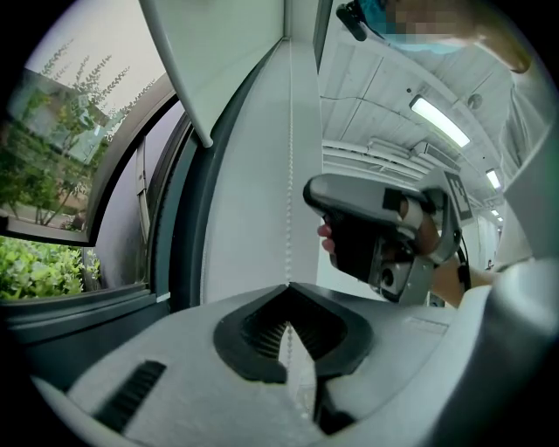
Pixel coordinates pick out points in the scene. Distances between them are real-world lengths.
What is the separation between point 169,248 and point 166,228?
0.118 feet

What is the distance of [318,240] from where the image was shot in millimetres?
241

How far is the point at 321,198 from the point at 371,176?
7.810ft

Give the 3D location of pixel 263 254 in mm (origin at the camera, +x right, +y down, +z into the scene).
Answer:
(-35, 59, 237)

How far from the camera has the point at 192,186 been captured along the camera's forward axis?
21.9 cm

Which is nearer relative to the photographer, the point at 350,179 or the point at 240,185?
the point at 350,179

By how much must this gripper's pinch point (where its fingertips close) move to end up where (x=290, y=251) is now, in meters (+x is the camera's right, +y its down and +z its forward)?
(0.007, 0.000, 0.127)

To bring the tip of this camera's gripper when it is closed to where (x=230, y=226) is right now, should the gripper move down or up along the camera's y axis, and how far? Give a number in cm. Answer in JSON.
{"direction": "up", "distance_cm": 4.6}

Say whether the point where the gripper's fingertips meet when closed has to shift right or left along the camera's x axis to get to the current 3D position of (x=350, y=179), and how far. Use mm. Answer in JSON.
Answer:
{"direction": "right", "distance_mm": 44}

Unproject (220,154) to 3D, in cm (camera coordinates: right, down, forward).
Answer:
(-13.4, -14.8, 25.3)

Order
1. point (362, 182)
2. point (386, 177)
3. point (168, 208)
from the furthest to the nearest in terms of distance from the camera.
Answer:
point (386, 177) → point (168, 208) → point (362, 182)

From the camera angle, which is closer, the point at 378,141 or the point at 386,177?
the point at 378,141

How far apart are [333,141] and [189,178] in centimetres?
174.5

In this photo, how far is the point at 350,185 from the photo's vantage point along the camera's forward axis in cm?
9.0

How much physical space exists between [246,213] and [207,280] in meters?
0.157

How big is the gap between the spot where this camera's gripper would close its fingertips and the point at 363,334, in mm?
76

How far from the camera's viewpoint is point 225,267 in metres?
0.233

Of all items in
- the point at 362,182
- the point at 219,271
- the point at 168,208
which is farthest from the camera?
the point at 219,271

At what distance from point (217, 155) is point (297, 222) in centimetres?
21.5

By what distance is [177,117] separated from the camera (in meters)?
0.266

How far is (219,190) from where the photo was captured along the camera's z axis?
0.257 metres

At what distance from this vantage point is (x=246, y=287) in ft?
0.746

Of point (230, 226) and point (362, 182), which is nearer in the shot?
point (362, 182)

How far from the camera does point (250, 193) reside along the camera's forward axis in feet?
0.843

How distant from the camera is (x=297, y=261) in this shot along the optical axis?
0.769 feet

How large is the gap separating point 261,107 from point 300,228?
35.1 cm

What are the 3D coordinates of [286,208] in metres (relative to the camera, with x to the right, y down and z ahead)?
(0.007, -0.028, 0.251)
